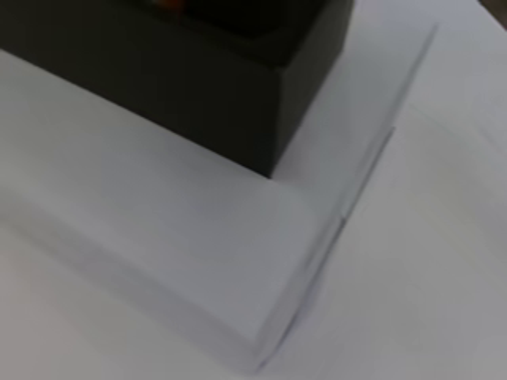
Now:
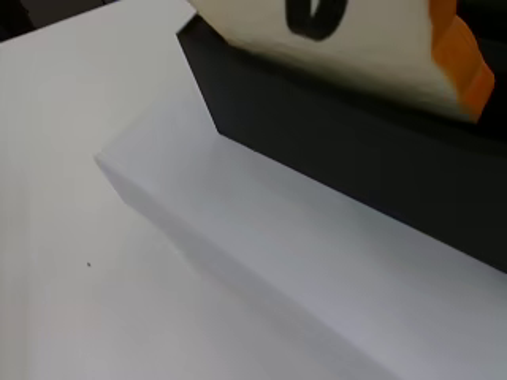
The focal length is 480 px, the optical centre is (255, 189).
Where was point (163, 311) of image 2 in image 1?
out of view
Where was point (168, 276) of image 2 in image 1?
out of view
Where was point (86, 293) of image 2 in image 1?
out of view
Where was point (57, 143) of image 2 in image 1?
out of view
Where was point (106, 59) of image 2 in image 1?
out of view
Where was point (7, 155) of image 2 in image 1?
out of view
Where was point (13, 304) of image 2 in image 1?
out of view
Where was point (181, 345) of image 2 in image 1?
out of view
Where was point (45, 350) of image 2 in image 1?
out of view
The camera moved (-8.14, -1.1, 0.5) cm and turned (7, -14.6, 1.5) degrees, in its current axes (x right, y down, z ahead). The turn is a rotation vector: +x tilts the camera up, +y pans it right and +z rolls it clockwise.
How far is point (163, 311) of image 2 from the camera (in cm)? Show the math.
Same point in image 1: out of view, so can't triangulate
Depth ≈ 35.4 cm
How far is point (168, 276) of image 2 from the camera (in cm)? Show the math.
Same point in image 1: out of view, so can't triangulate
Depth ≈ 36.9 cm
